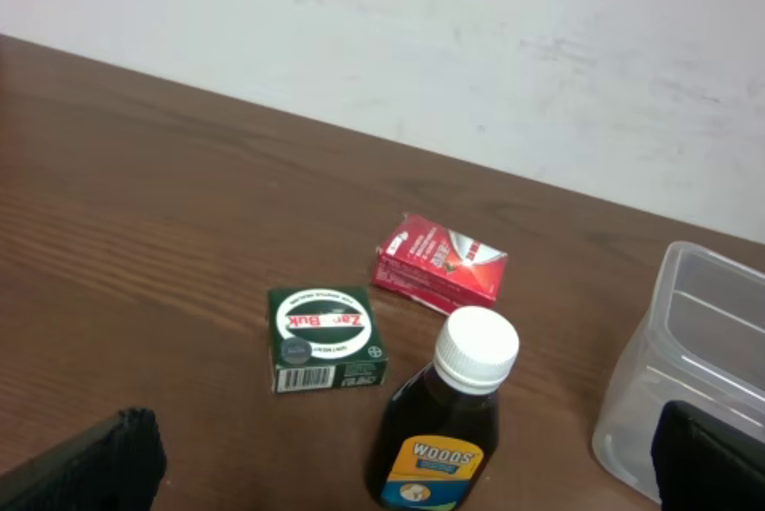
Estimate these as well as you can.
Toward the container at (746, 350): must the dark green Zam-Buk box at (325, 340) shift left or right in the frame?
Right
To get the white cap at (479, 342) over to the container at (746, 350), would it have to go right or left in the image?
Right
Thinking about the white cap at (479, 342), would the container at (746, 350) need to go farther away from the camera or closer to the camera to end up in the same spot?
Closer
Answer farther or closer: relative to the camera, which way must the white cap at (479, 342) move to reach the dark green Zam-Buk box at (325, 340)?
Farther
